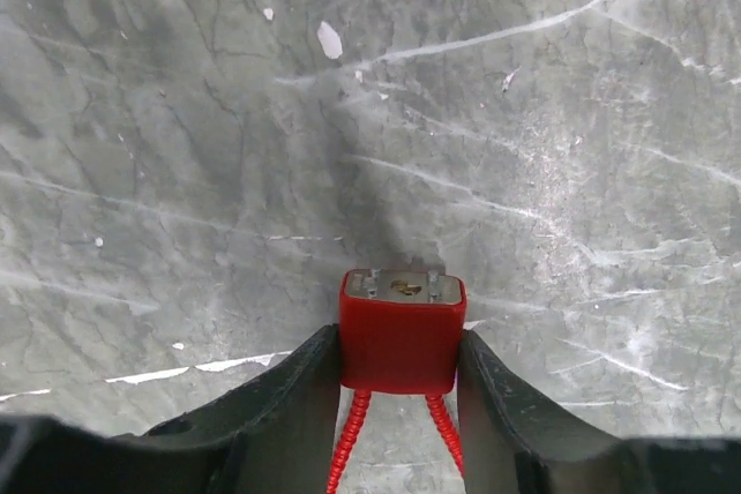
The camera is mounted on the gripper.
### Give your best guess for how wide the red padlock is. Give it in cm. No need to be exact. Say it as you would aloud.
three centimetres

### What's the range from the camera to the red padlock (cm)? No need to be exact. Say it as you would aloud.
thirteen centimetres

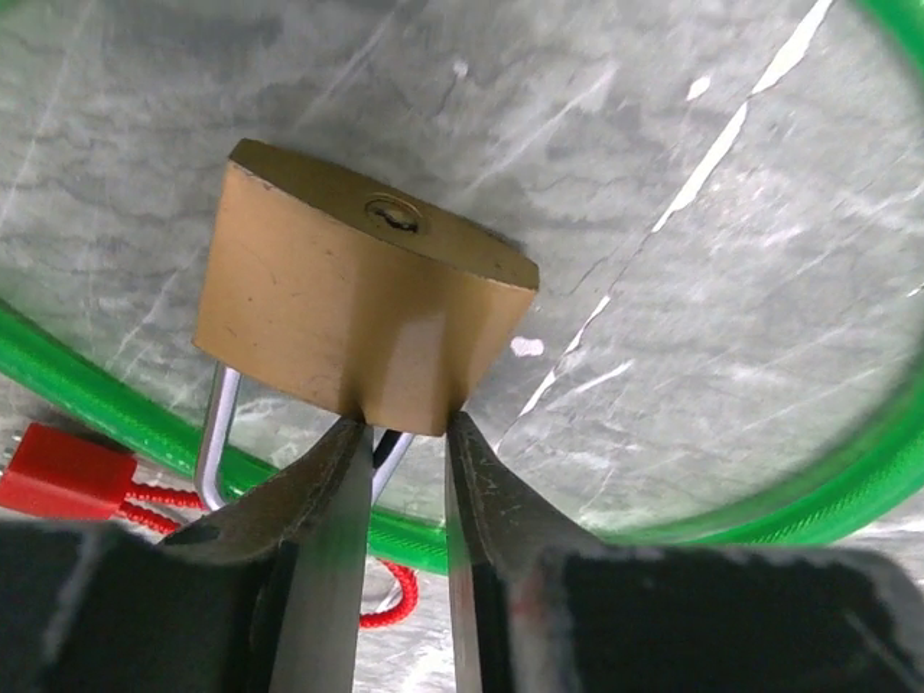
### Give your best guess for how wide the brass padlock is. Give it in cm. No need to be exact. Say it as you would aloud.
six centimetres

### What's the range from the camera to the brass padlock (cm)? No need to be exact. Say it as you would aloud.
eleven centimetres

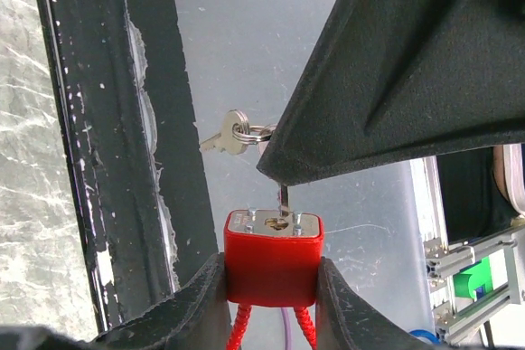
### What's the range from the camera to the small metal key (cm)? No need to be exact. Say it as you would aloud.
thirteen centimetres

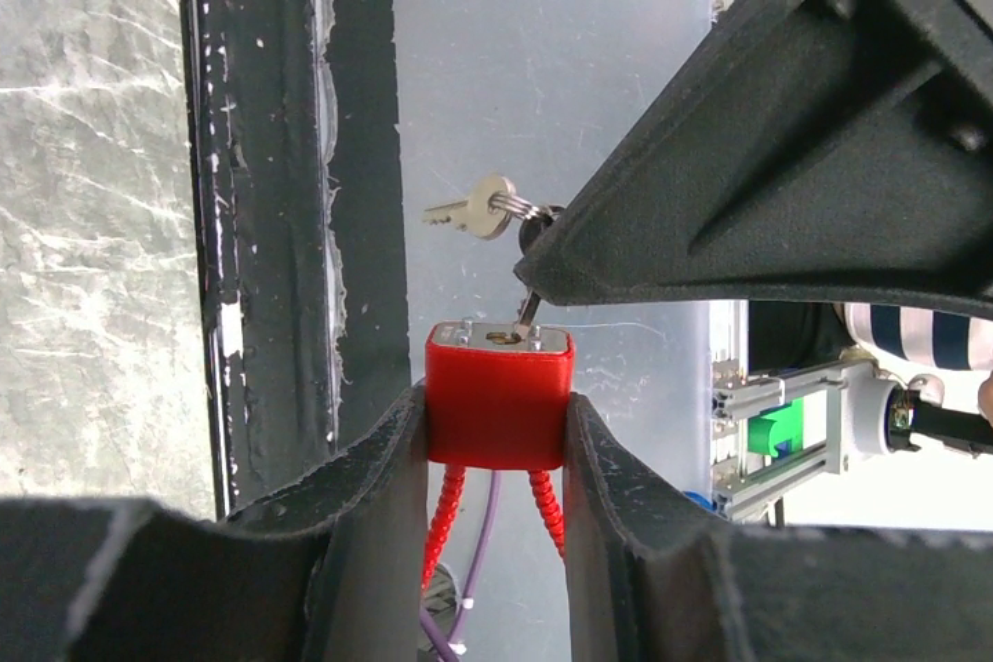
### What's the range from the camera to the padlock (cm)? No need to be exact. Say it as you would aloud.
thirteen centimetres

